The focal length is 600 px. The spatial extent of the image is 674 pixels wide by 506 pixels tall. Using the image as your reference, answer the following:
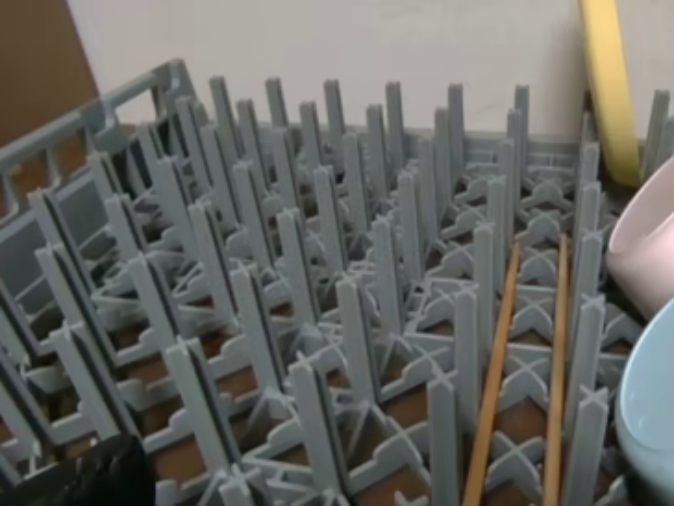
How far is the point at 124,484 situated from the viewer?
0.307 ft

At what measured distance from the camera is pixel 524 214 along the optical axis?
44.4 centimetres

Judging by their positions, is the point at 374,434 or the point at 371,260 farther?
the point at 371,260

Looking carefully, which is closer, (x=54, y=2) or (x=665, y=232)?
(x=665, y=232)

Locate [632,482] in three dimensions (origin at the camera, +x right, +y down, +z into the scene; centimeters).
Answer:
(12.9, 10.1, 24.5)

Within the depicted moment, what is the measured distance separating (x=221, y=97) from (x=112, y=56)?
0.214 metres

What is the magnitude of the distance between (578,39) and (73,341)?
472 mm

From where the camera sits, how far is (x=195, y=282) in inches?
16.45

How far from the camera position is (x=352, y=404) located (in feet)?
1.032

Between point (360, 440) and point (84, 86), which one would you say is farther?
point (84, 86)

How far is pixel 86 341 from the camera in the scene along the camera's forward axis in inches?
10.89

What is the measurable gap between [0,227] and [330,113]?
0.854 ft

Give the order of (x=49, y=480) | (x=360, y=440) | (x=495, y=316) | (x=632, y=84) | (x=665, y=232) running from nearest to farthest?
1. (x=49, y=480)
2. (x=665, y=232)
3. (x=360, y=440)
4. (x=495, y=316)
5. (x=632, y=84)

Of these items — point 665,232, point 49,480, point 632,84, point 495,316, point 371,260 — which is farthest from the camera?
point 632,84

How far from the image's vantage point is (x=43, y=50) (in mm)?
674

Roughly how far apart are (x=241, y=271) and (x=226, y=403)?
7.8 cm

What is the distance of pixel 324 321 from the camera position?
0.376 m

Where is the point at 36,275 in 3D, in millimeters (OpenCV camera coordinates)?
(-204, 16, 452)

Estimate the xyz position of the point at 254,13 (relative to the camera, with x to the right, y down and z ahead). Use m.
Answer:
(-0.079, -0.238, 0.622)

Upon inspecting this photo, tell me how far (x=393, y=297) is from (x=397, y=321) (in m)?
0.016

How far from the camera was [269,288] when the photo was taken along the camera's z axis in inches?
15.78

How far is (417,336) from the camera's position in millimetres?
347

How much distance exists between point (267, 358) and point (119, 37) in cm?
51.0
